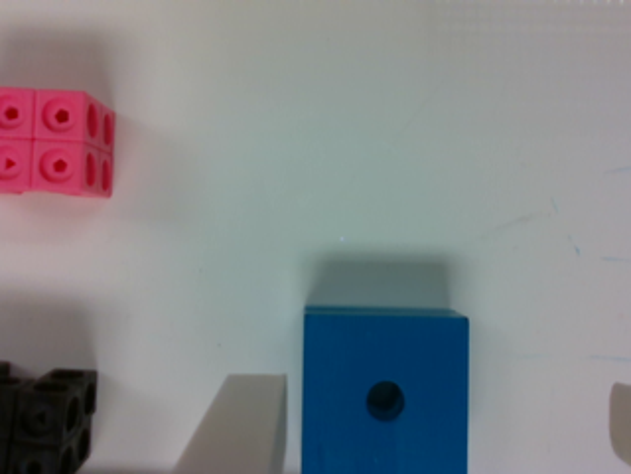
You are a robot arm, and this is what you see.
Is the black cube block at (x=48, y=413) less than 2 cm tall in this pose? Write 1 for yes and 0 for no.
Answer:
0
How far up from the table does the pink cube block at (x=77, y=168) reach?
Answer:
Approx. 3.5 cm
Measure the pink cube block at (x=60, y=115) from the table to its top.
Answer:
Approx. 3.5 cm
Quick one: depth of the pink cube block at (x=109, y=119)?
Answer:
Approx. 26.0 cm
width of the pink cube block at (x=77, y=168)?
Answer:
Approx. 1.9 cm
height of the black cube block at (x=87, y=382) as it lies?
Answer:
Approx. 1.7 cm
